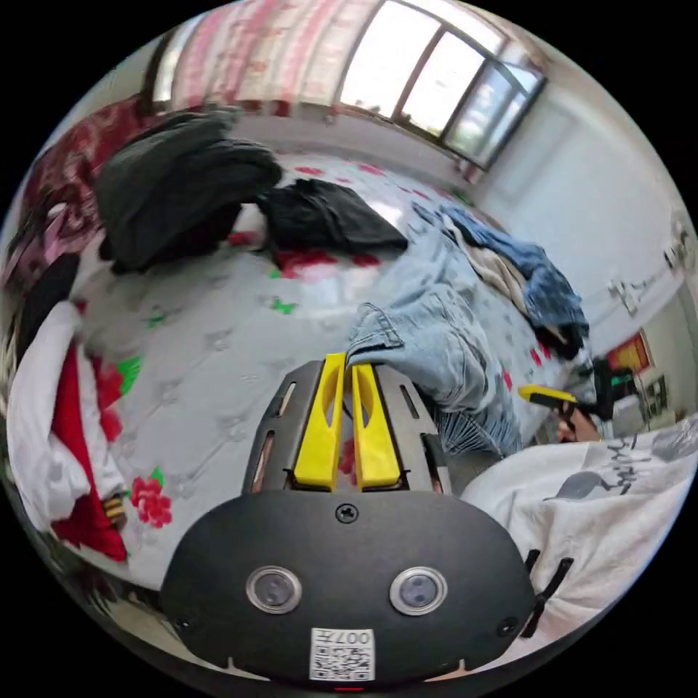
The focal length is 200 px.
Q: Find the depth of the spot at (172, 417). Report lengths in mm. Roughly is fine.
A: 192 mm
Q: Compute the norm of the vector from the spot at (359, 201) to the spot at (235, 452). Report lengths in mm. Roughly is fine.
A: 618 mm
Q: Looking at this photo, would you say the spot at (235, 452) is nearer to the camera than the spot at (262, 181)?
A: yes
